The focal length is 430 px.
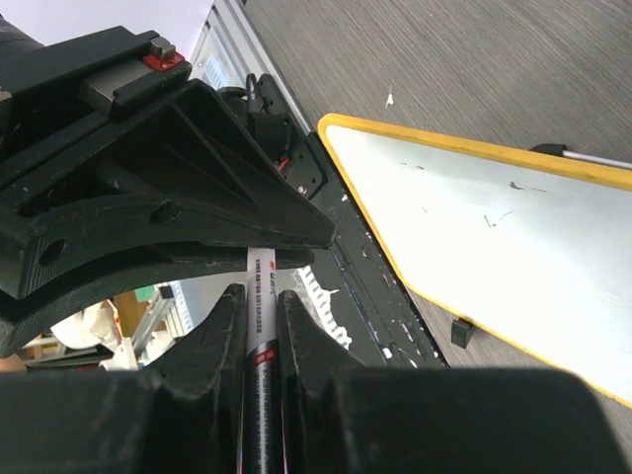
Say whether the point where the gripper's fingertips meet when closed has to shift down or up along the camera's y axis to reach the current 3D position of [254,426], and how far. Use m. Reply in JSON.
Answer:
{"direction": "down", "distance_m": 0.024}

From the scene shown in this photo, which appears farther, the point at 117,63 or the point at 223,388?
the point at 117,63

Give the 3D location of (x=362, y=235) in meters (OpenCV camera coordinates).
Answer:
(0.051, -0.002, 0.485)

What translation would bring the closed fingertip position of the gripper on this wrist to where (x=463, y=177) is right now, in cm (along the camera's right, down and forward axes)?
(8.9, -4.9, 6.8)

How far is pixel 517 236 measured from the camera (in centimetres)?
22.5

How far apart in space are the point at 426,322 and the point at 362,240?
0.112m

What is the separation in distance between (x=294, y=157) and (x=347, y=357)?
1.597 feet

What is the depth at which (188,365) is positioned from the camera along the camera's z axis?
7.7 centimetres

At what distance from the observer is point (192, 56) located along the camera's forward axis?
0.758 m

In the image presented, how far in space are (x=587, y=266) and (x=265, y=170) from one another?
15.3 cm

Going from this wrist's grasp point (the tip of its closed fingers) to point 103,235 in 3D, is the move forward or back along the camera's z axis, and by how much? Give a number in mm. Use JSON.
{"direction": "back", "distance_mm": 46}

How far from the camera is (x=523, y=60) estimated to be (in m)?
0.355

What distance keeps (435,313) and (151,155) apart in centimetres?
34.9

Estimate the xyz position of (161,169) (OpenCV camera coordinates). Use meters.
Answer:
(-0.049, -0.022, 0.132)

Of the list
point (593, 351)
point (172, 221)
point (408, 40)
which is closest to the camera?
point (172, 221)

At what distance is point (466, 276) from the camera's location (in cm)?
30.6

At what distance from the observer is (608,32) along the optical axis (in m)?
0.315

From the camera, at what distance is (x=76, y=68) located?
104 millimetres

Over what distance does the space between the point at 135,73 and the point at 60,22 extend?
2.105 feet

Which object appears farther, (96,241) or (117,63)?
(117,63)

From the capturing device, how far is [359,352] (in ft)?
1.612

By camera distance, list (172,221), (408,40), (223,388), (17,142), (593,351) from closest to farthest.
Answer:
(223,388) → (17,142) → (172,221) → (593,351) → (408,40)

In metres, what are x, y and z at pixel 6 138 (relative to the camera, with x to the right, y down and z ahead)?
(-0.069, -0.022, 0.088)

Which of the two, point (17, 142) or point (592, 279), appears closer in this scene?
point (17, 142)

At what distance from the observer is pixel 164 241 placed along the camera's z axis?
0.124 meters

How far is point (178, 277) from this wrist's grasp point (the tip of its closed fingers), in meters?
0.031

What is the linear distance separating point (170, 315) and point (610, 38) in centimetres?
82.5
